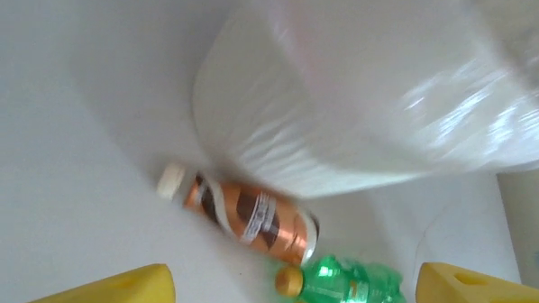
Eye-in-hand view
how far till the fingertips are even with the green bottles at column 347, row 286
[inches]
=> 8in
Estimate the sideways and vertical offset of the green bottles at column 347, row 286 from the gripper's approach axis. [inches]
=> right: 2in; down: 8in
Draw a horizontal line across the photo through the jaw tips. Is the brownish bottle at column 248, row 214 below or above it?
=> above
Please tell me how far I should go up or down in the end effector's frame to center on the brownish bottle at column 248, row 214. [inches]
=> down: 5in
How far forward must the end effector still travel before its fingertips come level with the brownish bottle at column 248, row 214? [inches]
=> 8in
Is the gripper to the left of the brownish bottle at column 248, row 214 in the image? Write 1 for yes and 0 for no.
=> 0
